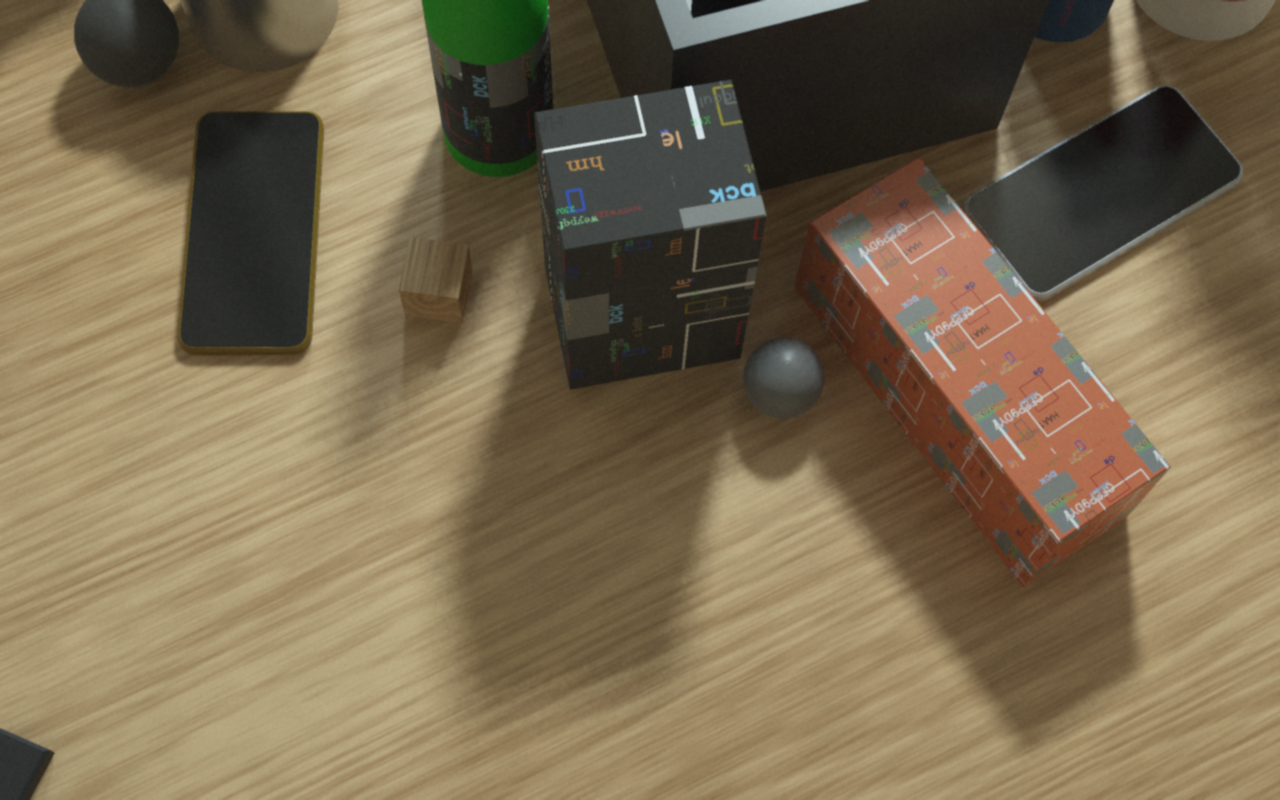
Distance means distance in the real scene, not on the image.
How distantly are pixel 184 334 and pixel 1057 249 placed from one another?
475mm

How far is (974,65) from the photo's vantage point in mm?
946

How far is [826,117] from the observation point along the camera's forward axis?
0.949 m

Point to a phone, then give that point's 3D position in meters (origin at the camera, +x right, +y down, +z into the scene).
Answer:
(252, 234), at (-0.211, -0.090, 0.982)

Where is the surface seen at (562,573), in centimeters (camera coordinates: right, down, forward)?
(-4.0, 8.9, 92.3)

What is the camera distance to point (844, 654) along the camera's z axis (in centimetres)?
91.0

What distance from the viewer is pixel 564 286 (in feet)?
2.767

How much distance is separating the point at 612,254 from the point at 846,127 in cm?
20.9

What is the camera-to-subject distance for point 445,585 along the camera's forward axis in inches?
36.20

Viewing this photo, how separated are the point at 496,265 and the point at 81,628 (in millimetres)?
288

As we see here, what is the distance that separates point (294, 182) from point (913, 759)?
454 millimetres

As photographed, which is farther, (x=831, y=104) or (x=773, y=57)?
(x=831, y=104)

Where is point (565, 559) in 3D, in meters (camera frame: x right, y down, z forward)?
(-0.038, 0.082, 0.926)

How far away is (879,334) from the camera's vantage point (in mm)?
910

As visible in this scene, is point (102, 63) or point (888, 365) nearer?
point (888, 365)

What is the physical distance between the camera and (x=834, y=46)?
884mm

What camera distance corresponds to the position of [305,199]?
99.0 cm

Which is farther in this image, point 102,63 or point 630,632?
point 102,63
